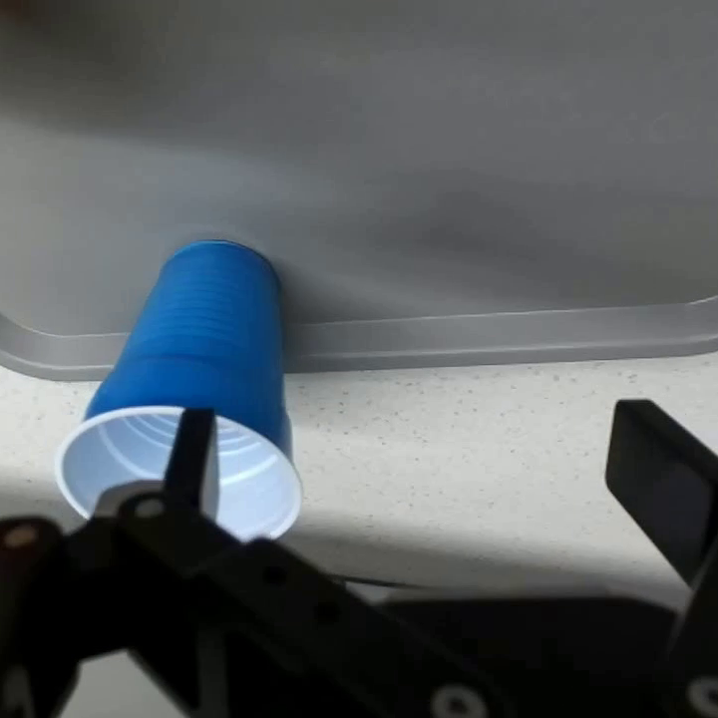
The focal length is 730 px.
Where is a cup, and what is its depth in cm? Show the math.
Position in the image: (201, 357)
Opposite edges: (89, 405), (282, 384)
Size in the image = √((282 - 89)² + (405 - 384)²) = 194 px
Actual size ≈ 7.3 cm
Distance from the camera = focal length × actual size / size in the image = 730 × 7.3 / 194 = 27.5 cm
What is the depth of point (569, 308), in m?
0.35
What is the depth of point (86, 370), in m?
0.39
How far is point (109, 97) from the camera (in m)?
0.29
